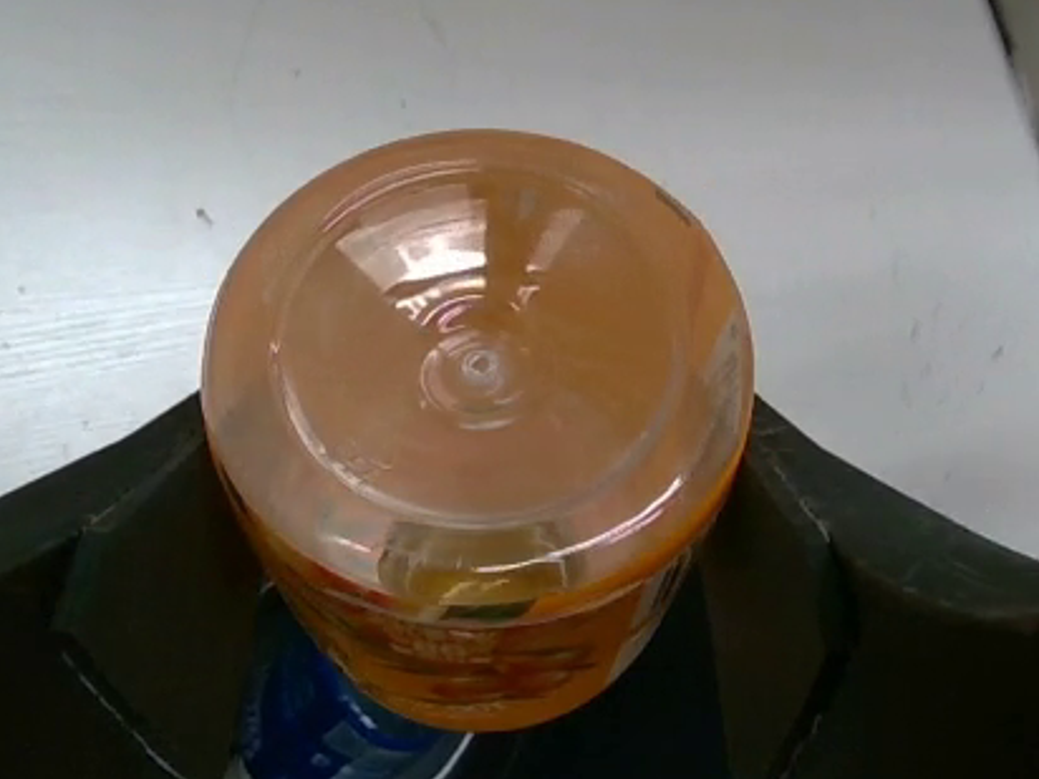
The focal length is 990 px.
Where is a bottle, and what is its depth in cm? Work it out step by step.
Location: (480, 351)
Edge pixels: (223, 286), (698, 538)
Span in pixels = √((698 - 223)² + (538 - 286)²) = 538 px
True span ≈ 6.3 cm
Distance from the camera = focal length · true span / span in pixels = 990 · 6.3 / 538 = 11.6 cm
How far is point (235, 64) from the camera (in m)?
0.52
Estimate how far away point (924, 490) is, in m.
0.60
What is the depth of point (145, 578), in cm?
9.5
